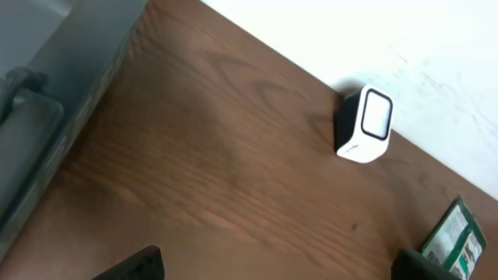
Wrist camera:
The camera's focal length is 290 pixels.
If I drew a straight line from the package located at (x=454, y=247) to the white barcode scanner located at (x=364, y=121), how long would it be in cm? Best guess: 37.9cm.
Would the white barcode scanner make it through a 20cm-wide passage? Yep.
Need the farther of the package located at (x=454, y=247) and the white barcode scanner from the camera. Probably the package.
